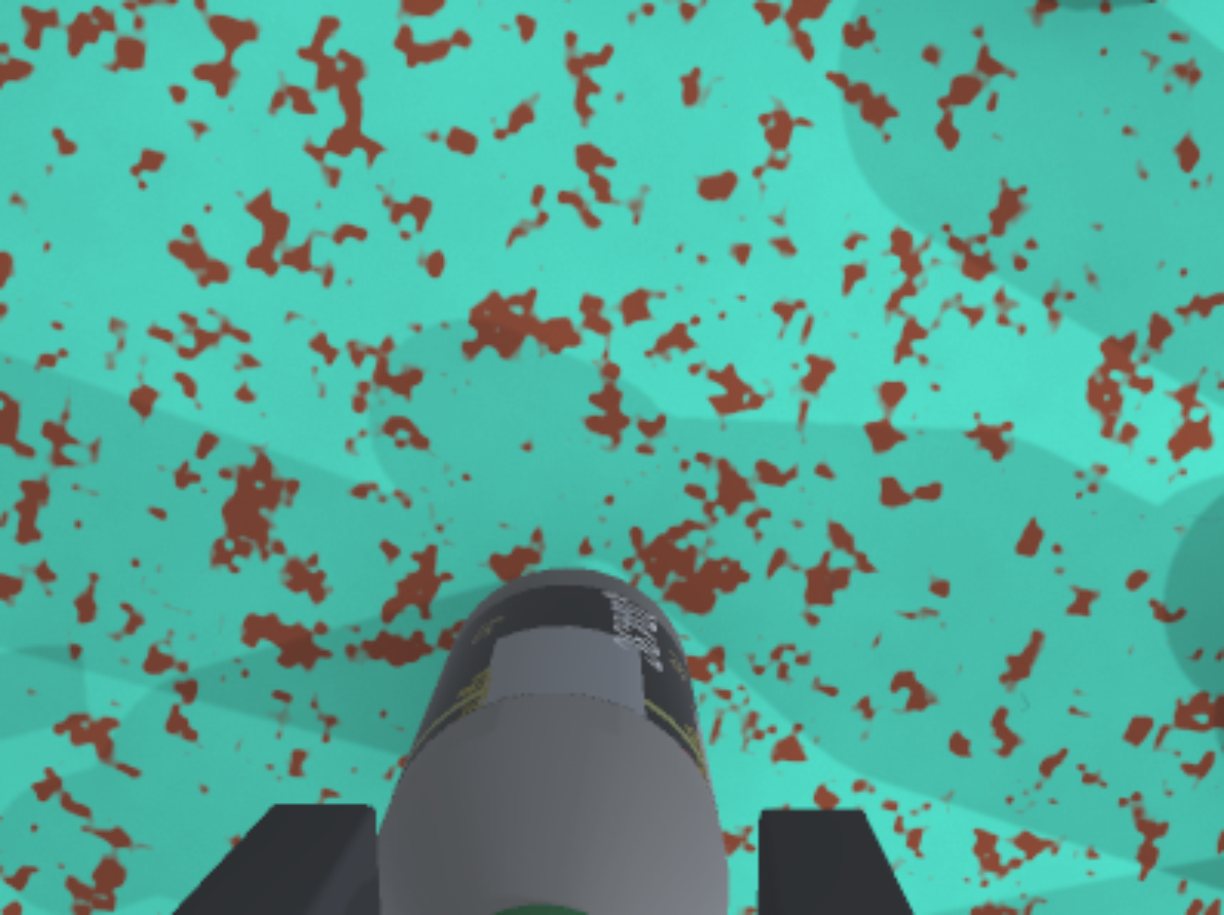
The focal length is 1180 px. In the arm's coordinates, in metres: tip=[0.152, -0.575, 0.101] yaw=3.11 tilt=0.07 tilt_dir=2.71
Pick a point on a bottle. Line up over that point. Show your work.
Bottle: pixel (553, 845)
Going straight down, the gripper lands at: (590, 508)
Gap right in the picture ≈ -0.004 m
Gap up in the picture ≈ -0.024 m
Picture right, in the arm's axes = (cos(yaw), sin(yaw)) = (cos(3.11), sin(3.11)) = (-1.000, 0.032)
Picture up, in the arm's axes = (-sin(yaw), cos(yaw)) = (-0.032, -1.000)
Move = gap right × picture right + gap up × picture up = -0.004 × (-1.000, 0.032) + (-0.024) × (-0.032, -1.000) = (0.005, 0.024) m
Target = tip + move = (0.152, -0.575) + (0.005, 0.024) = (0.157, -0.551) m
Distance to move = √(0.005² + 0.024²) = 0.025 m
Already lined up (within 0.02 m)? 0.025 ≥ 0.02, so no
